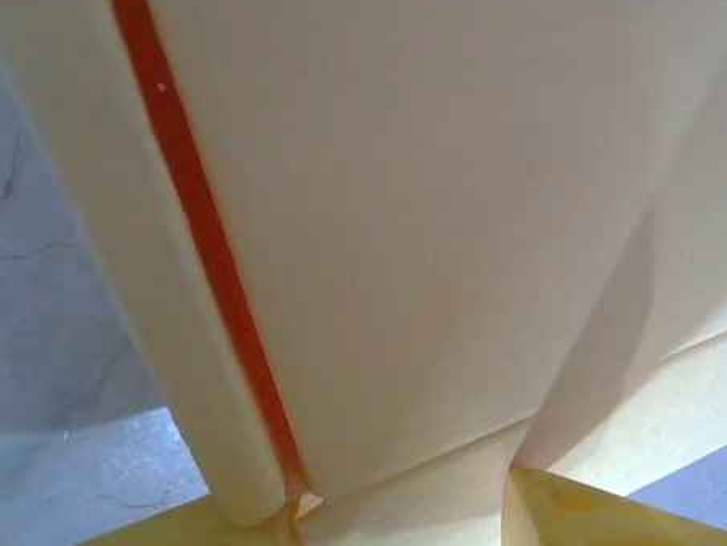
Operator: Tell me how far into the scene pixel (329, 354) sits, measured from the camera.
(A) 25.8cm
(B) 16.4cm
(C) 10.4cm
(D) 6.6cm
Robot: (D)
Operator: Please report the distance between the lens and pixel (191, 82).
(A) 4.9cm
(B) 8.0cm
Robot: (A)
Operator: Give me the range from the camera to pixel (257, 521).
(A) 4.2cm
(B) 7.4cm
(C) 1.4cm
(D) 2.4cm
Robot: (B)
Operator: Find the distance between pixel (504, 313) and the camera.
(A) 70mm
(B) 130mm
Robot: (A)
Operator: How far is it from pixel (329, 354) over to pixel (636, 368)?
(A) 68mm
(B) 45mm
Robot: (B)
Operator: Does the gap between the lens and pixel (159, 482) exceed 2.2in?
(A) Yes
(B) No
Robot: (A)
